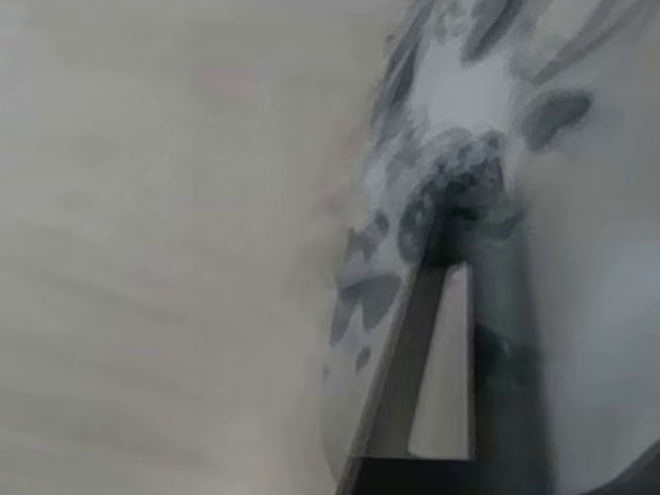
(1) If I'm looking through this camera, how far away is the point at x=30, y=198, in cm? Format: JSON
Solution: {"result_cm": 22.8}
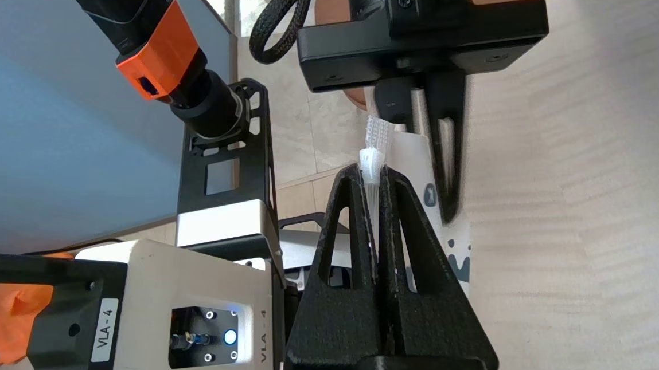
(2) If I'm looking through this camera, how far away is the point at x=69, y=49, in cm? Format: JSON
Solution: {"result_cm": 82.2}
